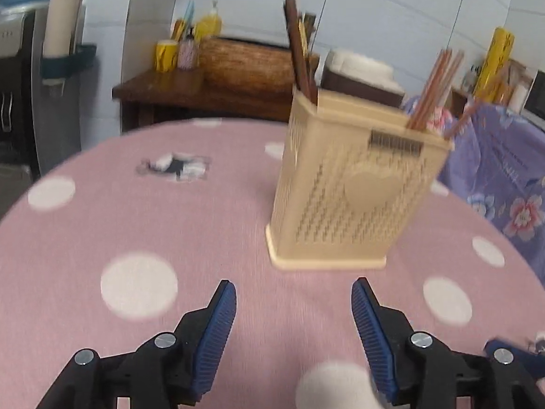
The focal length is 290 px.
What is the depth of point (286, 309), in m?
0.239
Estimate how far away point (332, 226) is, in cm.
25.8
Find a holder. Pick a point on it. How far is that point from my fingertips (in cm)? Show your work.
Where the fingertips would meet: at (293, 286), depth ≈ 13.1 cm
Holder: at (357, 174), depth ≈ 22.3 cm
Forward = object depth - fingertip depth = 22.3 - 13.1 = 9.2 cm
Right of the fingertips ≈ 5.0 cm
Down from the fingertips ≈ -6.4 cm
Straight-line distance = sqrt(forward^2 + right^2 + down^2) = sqrt(9.2^2 + 5.0^2 + (-6.4)^2) = 12.3 cm
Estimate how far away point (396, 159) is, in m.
0.221
